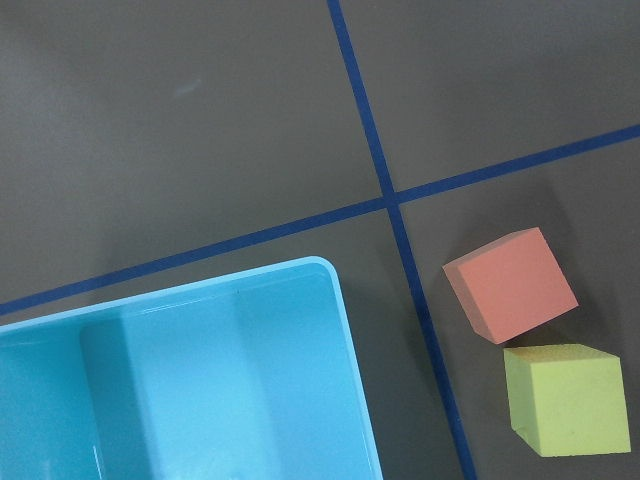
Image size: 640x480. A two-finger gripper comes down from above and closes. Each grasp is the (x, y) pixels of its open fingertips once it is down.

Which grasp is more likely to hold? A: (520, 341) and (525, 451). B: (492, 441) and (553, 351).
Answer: A

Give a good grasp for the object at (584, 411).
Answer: [[527, 449], [567, 336]]

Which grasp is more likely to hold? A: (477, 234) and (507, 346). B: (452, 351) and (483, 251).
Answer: A

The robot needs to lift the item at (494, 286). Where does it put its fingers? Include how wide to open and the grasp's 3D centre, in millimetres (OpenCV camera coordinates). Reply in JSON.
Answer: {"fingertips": [[469, 239], [533, 332]], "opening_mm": 84, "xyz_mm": [138, 33, 353]}

